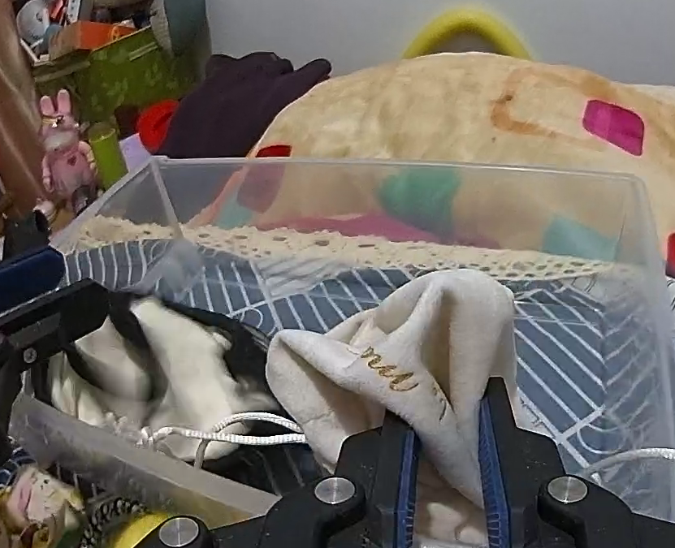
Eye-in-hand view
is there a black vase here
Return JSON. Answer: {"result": false}
Which sits in front relative to the camera, the point at (479, 131) or the cream drawstring pouch located at (404, 351)? Return JSON. Answer: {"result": "cream drawstring pouch located at (404, 351)"}
Between the point at (424, 200) and the point at (362, 480), how far is it, in m? Return JSON. Answer: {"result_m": 0.166}
